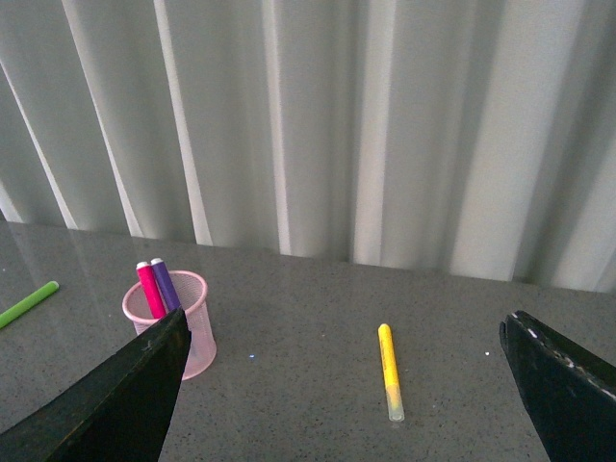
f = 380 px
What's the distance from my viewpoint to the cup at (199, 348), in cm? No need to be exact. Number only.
43
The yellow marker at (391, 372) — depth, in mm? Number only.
430
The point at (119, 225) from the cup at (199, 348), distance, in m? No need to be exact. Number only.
0.47
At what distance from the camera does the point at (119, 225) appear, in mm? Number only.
787
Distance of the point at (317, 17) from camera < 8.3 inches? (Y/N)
N.
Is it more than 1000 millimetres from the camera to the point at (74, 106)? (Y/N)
N.
